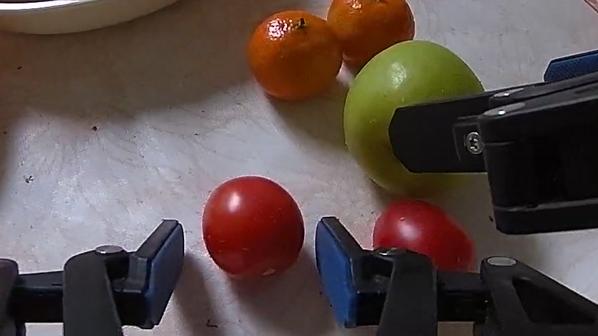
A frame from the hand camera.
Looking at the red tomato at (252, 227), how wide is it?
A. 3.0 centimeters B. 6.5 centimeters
A. 3.0 centimeters
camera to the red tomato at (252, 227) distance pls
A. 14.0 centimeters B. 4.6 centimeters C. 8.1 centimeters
A. 14.0 centimeters
